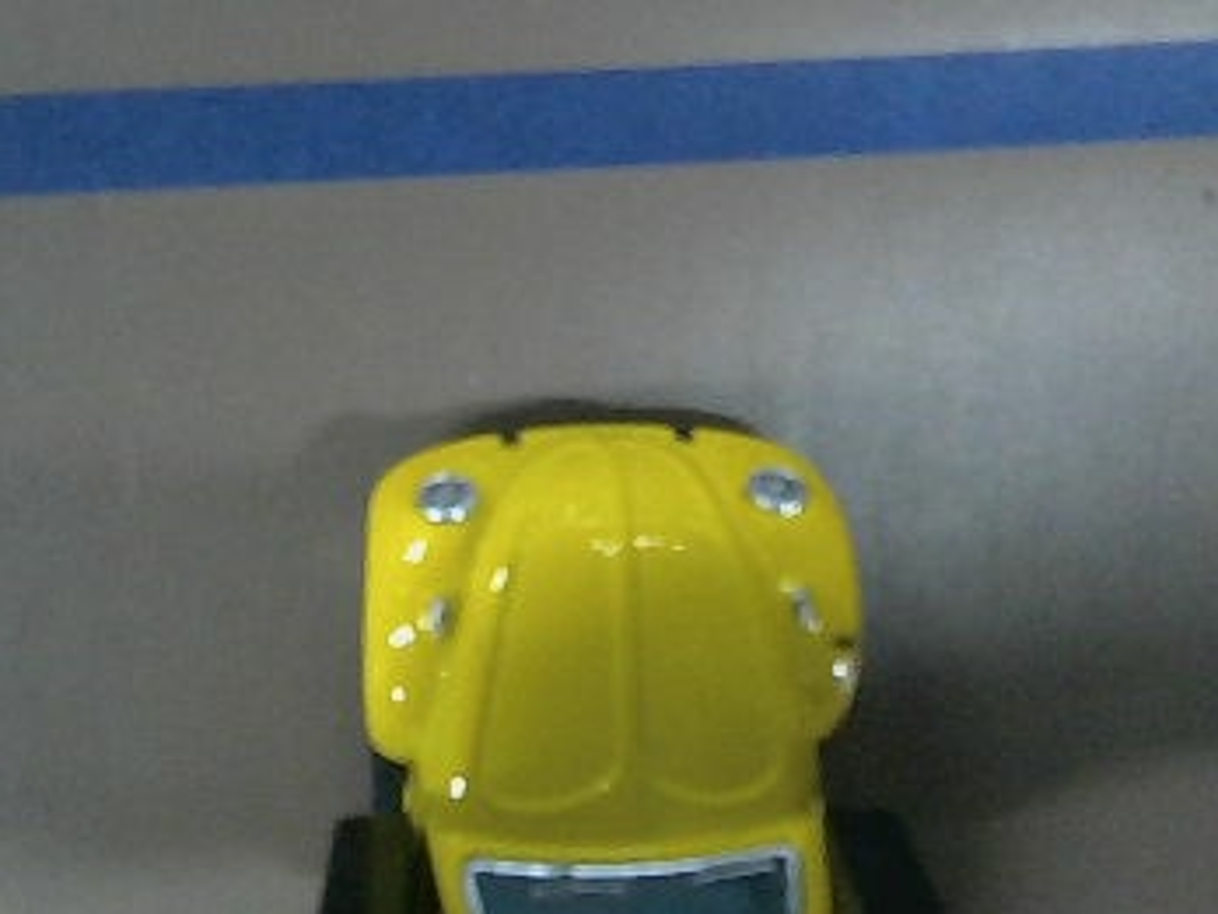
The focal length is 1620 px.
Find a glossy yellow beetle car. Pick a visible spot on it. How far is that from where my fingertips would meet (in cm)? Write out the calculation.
Where the fingertips would meet: pixel (631, 896), depth ≈ 16.0 cm
Glossy yellow beetle car: pixel (610, 607), depth ≈ 14.5 cm
Forward = object depth − fingertip depth = 14.5 − 16.0 = -1.5 cm
Right of the fingertips ≈ -0.3 cm
Down from the fingertips ≈ -3.1 cm
Straight-line distance = √(forward² + right² + down²) = √((-1.5)² + (-0.3)² + (-3.1)²) = 3.5 cm
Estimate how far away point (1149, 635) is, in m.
0.18
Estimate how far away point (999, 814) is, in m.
0.18
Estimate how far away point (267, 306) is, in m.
0.17
